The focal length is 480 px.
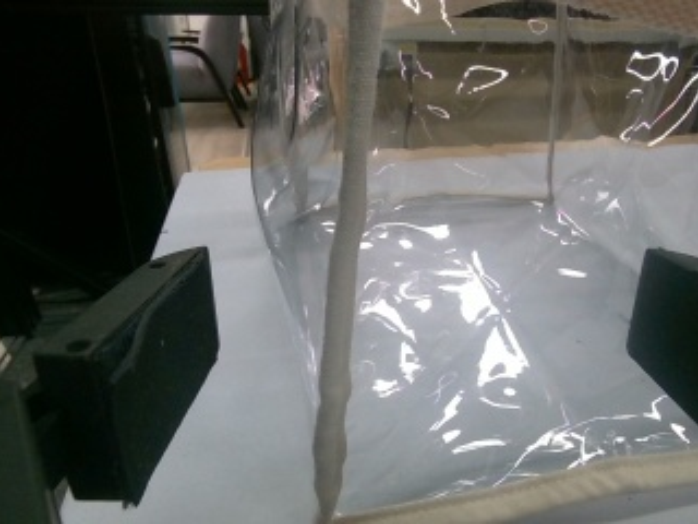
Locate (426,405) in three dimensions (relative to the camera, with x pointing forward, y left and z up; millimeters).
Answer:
(194, -32, -59)

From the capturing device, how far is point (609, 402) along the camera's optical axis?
0.629ft

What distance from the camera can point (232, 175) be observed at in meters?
0.42

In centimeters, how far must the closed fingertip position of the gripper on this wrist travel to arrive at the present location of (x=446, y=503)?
8.3

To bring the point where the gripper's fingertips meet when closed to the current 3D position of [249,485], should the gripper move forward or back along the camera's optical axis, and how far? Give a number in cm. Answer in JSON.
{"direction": "forward", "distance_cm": 5.3}

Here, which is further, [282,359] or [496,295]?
[496,295]

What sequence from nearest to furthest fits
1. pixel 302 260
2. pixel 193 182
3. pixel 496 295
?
pixel 496 295 < pixel 302 260 < pixel 193 182

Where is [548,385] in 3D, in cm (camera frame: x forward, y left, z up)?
(20.1, -8.7, -5.4)

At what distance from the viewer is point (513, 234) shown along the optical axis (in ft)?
1.07

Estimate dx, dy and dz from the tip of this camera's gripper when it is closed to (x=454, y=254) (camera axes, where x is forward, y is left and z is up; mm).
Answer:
(190, -52, 7)

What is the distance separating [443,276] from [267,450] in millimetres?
148

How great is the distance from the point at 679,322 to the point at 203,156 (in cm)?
261.7

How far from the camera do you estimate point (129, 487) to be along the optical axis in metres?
0.07

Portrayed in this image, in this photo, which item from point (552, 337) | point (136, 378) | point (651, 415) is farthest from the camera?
point (552, 337)

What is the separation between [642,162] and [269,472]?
477 millimetres

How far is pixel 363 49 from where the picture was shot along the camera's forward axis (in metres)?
0.09

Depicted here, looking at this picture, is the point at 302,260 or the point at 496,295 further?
the point at 302,260

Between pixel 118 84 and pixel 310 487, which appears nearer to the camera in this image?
pixel 310 487

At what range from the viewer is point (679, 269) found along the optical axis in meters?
0.08

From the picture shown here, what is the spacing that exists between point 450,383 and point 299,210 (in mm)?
184

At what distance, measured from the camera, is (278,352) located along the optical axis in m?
0.22

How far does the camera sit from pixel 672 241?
1.052ft

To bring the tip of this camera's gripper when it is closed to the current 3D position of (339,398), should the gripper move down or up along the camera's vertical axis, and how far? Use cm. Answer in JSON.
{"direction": "down", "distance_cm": 3.3}

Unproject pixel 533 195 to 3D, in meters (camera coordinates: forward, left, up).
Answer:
(0.391, -0.155, 0.056)

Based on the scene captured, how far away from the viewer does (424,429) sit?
7.21 inches

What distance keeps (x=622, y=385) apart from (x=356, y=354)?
11.8 centimetres

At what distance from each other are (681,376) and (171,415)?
3.53 inches
